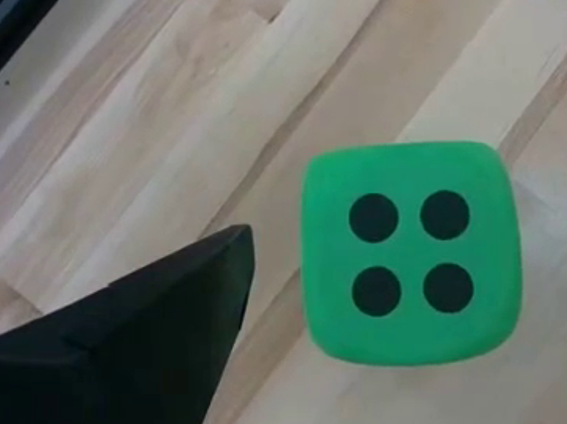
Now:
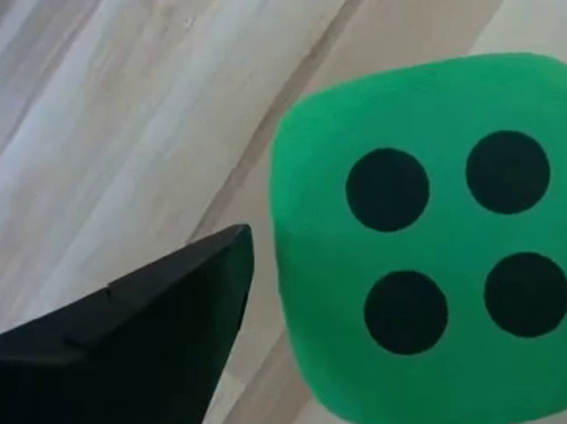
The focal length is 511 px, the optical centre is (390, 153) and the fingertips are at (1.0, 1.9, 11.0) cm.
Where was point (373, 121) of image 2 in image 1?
[369, 175]
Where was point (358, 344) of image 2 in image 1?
[346, 308]
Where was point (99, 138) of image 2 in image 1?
[137, 153]
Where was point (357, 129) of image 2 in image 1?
[359, 178]
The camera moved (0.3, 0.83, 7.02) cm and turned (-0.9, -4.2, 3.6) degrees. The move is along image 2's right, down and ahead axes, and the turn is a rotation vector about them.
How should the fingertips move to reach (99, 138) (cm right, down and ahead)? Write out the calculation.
Same point in image 1: (137, 153)
Lens distortion: small
Corrected for the turn = (137, 153) rotated by (0.9, 4.2, -3.6) degrees = (182, 159)
Parallax in x = 182 - 99 = 83 px
Pixels from centre = 182 - 390 = -208 px
Depth = (focal length × move right - pixels from centre × move ahead) / parallax = (511 × 0.3 - (-208) × 7.02) / 83 = (153.3 - (-1460.16)) / 83 = 1613.46 / 83 = 19.4 cm
Right of the camera ≈ -11.2 cm
Down from the camera ≈ -0.5 cm
Offset = (right, down, depth) - fingertips = (-11.2, -0.5, 19.4) - (1.0, 1.9, 11.0) = (-12.2, -2.4, 8.4) cm
Would closing now pinch that exact spot? no
